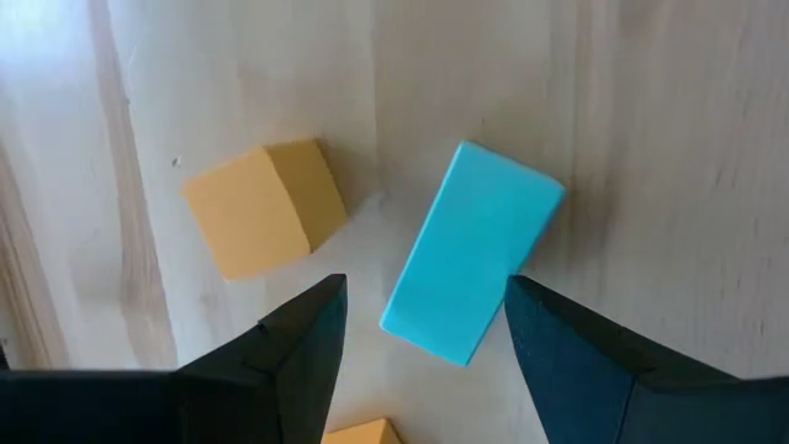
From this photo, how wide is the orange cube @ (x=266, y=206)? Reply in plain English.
The real-world width of the orange cube @ (x=266, y=206) is close to 4.1cm.
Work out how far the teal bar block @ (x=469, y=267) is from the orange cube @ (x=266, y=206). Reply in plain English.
The distance of the teal bar block @ (x=469, y=267) from the orange cube @ (x=266, y=206) is about 5.5cm.
